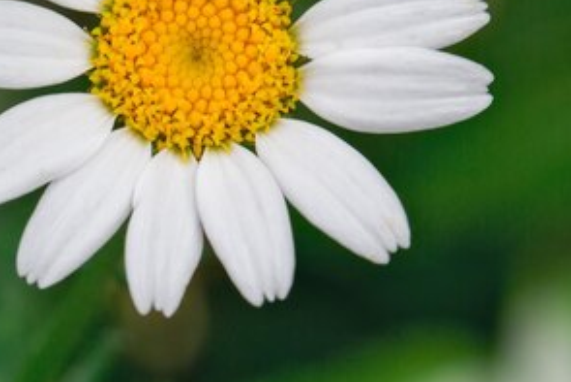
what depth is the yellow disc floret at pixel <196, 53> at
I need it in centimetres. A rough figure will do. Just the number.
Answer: 13
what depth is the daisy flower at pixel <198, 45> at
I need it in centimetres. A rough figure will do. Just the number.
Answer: 13
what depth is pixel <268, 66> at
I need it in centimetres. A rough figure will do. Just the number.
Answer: 13
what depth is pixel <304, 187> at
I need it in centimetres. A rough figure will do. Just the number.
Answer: 13
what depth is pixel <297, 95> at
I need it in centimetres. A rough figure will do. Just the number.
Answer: 13
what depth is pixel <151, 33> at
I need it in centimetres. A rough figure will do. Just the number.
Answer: 13
